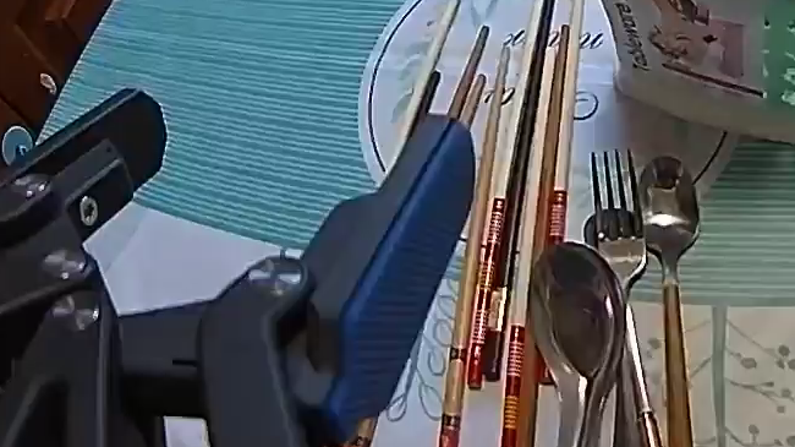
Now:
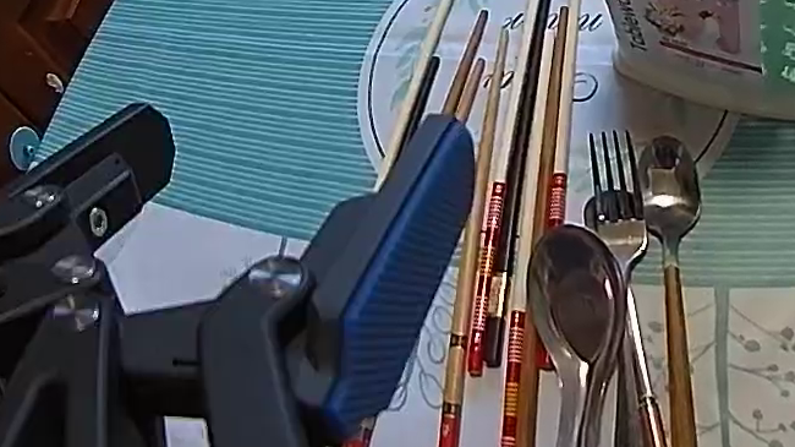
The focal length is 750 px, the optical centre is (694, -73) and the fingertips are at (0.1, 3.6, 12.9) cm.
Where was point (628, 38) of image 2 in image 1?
[629, 59]
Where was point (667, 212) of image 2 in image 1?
[666, 231]
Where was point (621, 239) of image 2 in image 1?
[621, 256]
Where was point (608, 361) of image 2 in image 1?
[607, 376]
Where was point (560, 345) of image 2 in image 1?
[560, 360]
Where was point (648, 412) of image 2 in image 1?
[646, 426]
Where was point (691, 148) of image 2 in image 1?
[691, 168]
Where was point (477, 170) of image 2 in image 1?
[477, 184]
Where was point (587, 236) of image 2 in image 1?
[588, 253]
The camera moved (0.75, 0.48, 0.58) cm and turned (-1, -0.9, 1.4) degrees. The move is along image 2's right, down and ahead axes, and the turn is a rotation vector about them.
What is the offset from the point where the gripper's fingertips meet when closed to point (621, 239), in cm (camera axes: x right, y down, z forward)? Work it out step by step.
Same point in image 1: (621, 256)
Lens distortion: noticeable, but triangulation still works here
Without the rotation = (621, 256) rotated by (1, 0.9, -1.4) degrees = (641, 242)
Shift in x = 641 - 621 = 20 px
Pixels from centre = 641 - 694 = -53 px
Depth = (focal length * move right - pixels from centre * move ahead) / shift = (750 * 0.75 - (-53) * 0.58) / 20 = (562.5 - (-30.74)) / 20 = 593.24 / 20 = 29.7 cm
Right of the camera ~ -3.1 cm
Down from the camera ~ 13.2 cm
From the fingertips = (right, down, depth) - fingertips = (-3.1, 13.2, 29.7) - (0.1, 3.6, 12.9) = (-3.2, 9.6, 16.8) cm
Between the fingers? no
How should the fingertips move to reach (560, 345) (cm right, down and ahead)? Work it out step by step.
Same point in image 1: (560, 360)
Lens distortion: noticeable, but triangulation still works here
Without the rotation = (560, 360) rotated by (1, 0.9, -1.4) degrees = (584, 345)
Shift in x = 584 - 560 = 24 px
Pixels from centre = 584 - 694 = -110 px
Depth = (focal length * move right - pixels from centre * move ahead) / shift = (750 * 0.75 - (-110) * 0.58) / 24 = (562.5 - (-63.8)) / 24 = 626.3 / 24 = 26.1 cm
Right of the camera ~ -5.3 cm
Down from the camera ~ 16.6 cm
From the fingertips = (right, down, depth) - fingertips = (-5.3, 16.6, 26.1) - (0.1, 3.6, 12.9) = (-5.4, 13.0, 13.2) cm
Between the fingers? no
